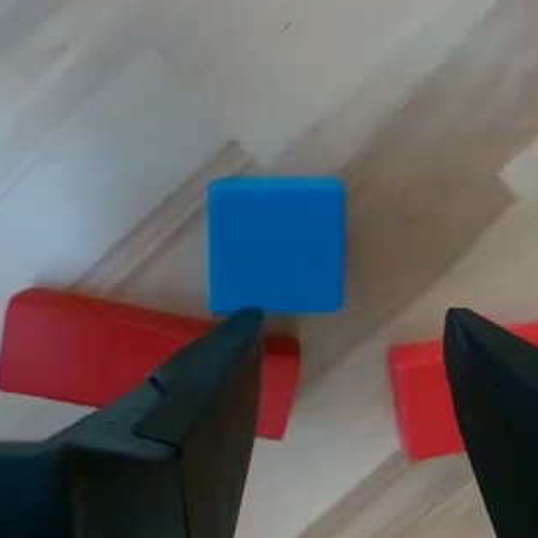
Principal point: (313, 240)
> Relative to the camera, what is the 3D location of the red bar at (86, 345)? Give three values in cm along the axes x right, y down, z forward.
(-5.6, 2.6, 13.7)
